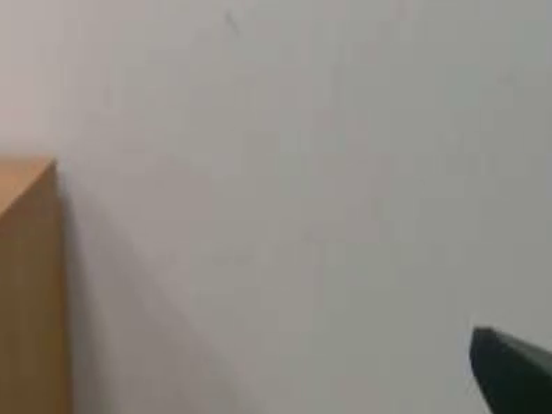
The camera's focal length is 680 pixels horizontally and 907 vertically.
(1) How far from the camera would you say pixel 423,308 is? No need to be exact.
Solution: 28 in
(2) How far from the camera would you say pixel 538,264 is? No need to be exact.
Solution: 28 in
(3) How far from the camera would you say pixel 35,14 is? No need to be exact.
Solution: 26 in
